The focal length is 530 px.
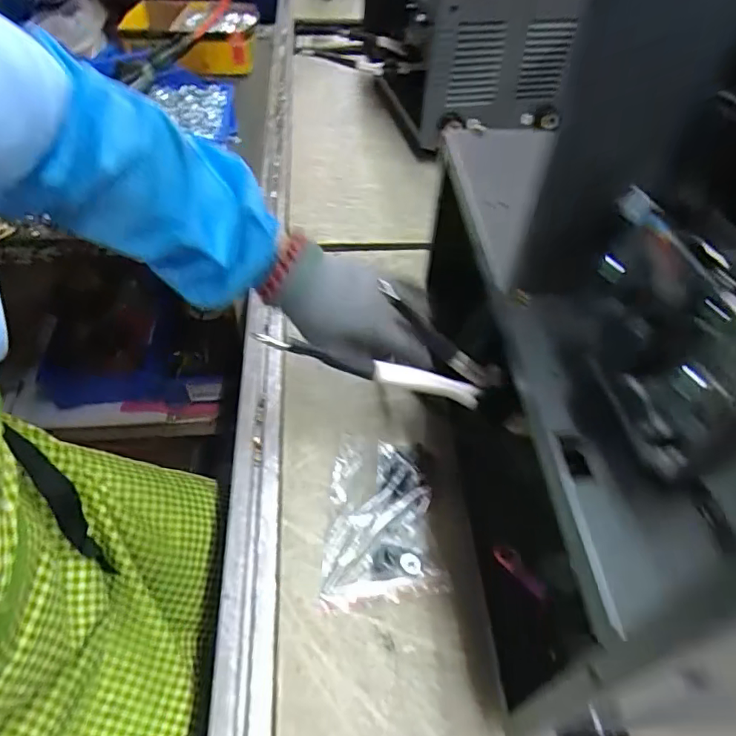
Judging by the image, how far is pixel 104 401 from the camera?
103.0cm

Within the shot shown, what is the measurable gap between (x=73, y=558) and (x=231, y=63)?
96.8cm

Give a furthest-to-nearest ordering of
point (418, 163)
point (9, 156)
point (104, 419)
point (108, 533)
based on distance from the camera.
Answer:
point (104, 419) > point (418, 163) > point (108, 533) > point (9, 156)

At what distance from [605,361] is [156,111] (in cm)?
33.4

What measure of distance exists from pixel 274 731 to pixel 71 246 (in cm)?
59.2

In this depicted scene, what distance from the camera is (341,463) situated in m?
0.463

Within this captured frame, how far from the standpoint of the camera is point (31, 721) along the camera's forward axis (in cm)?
42.3

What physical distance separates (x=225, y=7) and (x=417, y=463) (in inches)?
42.43

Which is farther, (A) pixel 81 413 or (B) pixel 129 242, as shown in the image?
(A) pixel 81 413

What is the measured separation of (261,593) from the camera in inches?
16.01

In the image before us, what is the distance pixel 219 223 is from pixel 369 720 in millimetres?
356

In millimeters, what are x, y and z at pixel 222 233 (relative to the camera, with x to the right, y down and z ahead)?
(-105, -98, 384)

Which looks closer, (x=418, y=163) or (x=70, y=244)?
(x=70, y=244)

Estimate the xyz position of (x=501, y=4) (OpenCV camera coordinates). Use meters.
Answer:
(0.162, -0.440, 0.640)

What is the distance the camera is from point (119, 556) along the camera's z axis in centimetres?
51.7

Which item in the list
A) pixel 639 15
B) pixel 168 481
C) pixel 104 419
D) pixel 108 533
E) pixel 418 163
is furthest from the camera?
pixel 104 419

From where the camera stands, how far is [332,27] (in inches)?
49.90

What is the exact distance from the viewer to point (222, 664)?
0.369 meters

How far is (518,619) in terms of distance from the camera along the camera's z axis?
0.349 metres

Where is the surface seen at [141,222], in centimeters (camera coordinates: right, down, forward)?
(-16.1, -10.3, 37.5)

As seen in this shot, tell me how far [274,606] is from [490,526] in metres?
0.178

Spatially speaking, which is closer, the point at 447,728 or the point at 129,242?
the point at 447,728

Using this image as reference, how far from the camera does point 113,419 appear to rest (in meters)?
1.003
